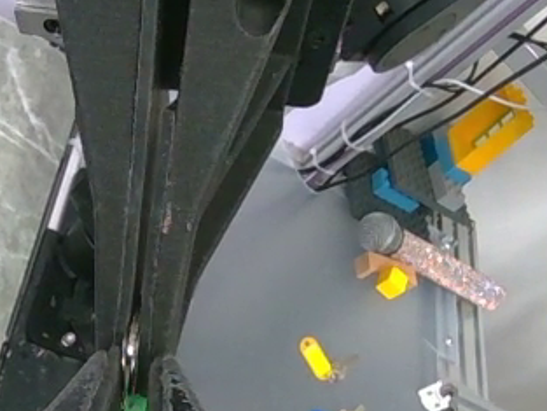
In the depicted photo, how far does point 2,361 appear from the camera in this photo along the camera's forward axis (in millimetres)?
599

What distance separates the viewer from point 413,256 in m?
0.941

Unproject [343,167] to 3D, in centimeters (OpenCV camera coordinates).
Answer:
(8.1, -4.4, 94.2)

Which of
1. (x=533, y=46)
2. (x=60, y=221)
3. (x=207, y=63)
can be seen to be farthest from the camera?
(x=533, y=46)

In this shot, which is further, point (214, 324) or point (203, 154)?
point (214, 324)

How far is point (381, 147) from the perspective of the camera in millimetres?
940

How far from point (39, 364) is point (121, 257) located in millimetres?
521

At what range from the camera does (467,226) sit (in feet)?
3.599

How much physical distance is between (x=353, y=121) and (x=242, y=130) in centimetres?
75.8

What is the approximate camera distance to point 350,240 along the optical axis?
947 mm

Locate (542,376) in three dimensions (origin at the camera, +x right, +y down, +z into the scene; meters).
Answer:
(0.577, 0.375, 1.701)

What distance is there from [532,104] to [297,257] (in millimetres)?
400

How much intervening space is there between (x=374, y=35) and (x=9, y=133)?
40.3 cm

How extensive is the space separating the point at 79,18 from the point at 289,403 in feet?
2.224

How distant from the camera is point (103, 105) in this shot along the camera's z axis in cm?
13.4

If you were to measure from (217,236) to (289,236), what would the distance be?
2.338ft

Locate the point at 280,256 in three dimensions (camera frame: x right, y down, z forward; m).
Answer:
(0.005, 0.058, 0.860)

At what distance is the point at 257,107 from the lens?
6.47 inches

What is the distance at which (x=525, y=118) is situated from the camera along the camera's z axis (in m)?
0.959

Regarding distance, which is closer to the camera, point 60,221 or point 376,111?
point 60,221

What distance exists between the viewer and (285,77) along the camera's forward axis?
17.9 cm

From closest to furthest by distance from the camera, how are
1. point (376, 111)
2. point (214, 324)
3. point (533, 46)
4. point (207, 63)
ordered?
1. point (207, 63)
2. point (214, 324)
3. point (533, 46)
4. point (376, 111)
